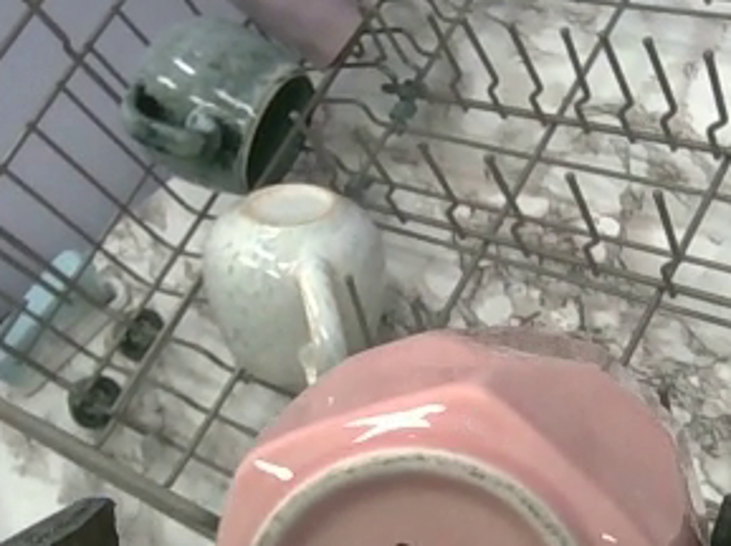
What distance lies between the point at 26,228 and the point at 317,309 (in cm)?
38.6

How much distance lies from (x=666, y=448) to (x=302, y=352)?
37.8 cm

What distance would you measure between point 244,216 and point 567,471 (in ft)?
1.369

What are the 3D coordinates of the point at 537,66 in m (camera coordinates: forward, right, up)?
(0.667, 0.114, 0.134)

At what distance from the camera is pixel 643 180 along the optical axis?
564mm

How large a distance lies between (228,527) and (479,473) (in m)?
0.036

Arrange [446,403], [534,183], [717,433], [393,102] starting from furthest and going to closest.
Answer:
1. [393,102]
2. [534,183]
3. [717,433]
4. [446,403]

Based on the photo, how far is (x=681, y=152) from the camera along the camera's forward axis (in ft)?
1.887

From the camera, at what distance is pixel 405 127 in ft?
2.105

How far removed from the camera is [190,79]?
575 mm

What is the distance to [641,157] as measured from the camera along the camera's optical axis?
58.7 centimetres

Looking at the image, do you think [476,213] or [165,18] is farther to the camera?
[165,18]

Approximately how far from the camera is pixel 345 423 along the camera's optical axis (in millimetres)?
128

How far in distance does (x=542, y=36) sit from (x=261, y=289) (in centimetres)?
29.6

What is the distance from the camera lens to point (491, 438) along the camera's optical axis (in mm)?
120

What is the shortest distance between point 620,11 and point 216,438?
0.371 metres

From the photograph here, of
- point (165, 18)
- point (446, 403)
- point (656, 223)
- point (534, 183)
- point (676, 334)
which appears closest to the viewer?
point (446, 403)

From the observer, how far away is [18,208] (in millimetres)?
781

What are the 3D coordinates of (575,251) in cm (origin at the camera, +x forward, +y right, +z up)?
(57.2, 12.2, 1.2)

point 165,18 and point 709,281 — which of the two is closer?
point 709,281

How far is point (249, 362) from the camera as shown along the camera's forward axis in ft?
1.759

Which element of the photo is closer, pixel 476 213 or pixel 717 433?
pixel 717 433

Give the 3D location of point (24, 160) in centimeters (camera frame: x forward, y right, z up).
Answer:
(75.8, -24.4, 7.9)
